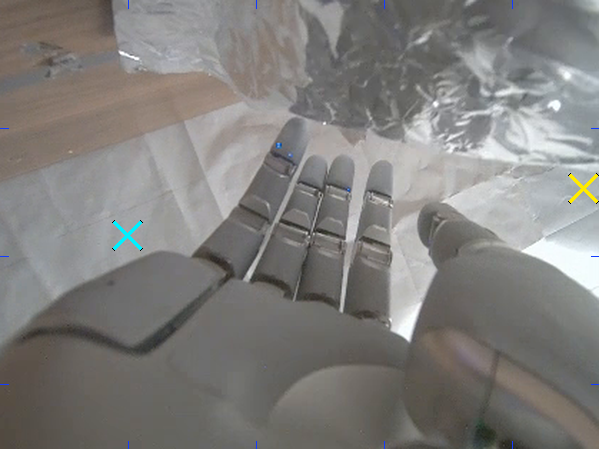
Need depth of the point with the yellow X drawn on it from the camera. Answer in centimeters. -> 52.4 cm.
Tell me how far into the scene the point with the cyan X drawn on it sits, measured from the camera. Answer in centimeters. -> 48.6 cm.
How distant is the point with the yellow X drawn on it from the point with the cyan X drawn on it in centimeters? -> 77.0 cm.
